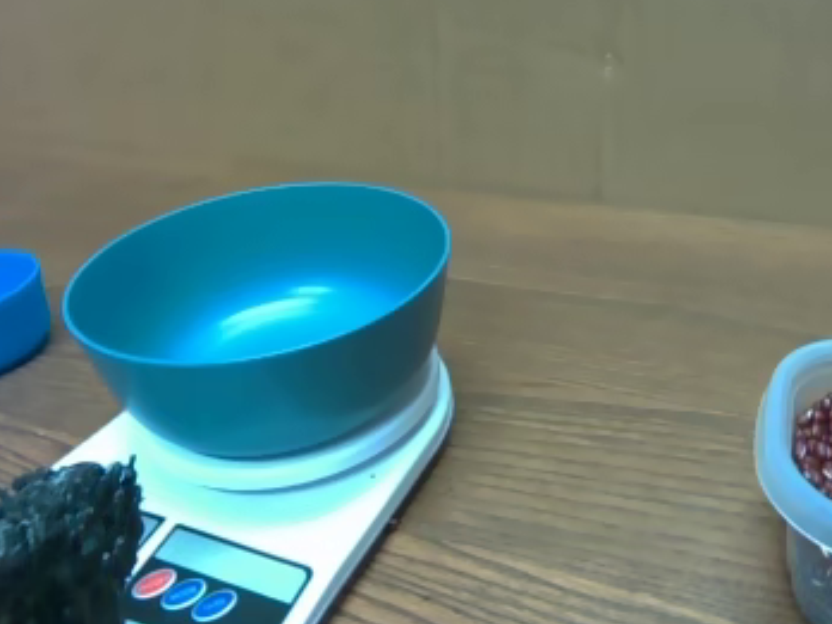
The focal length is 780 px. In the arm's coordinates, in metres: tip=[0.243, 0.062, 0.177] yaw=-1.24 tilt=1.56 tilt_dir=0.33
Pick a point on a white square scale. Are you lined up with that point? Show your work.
White square scale: pixel (259, 534)
Where the gripper would land if lowered straight down: below the image
Error right in the image: about -0.109 m
Error up in the image: about 0.153 m
Image right, in the arm's axes = (cos(yaw), sin(yaw)) = (cos(-1.24), sin(-1.24)) = (0.325, -0.946)
Image up, in the arm's axes = (-sin(yaw), cos(yaw)) = (0.946, 0.325)
Move = error right * image right + error up * image up = -0.109 * (0.325, -0.946) + 0.153 * (0.946, 0.325) = (0.109, 0.153) m
Target = tip + move = (0.243, 0.062) + (0.109, 0.153) = (0.352, 0.215) m
Length of the move = sqrt(0.109^2 + 0.153^2) = 0.188 m
Lined up (within 0.02 m)? 0.188 >= 0.02, so no
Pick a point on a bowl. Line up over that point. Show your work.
Bowl: pixel (249, 312)
Where the gripper would land if lowered straight down: below the image
Error right in the image: about -0.153 m
Error up in the image: about 0.285 m
Image right, in the arm's axes = (cos(yaw), sin(yaw)) = (cos(-1.24), sin(-1.24)) = (0.325, -0.946)
Image up, in the arm's axes = (-sin(yaw), cos(yaw)) = (0.946, 0.325)
Move = error right * image right + error up * image up = -0.153 * (0.325, -0.946) + 0.285 * (0.946, 0.325) = (0.220, 0.237) m
Target = tip + move = (0.243, 0.062) + (0.220, 0.237) = (0.463, 0.299) m
Length of the move = sqrt(0.220^2 + 0.237^2) = 0.323 m
Lined up before moving (within 0.02 m)? 0.323 >= 0.02, so no
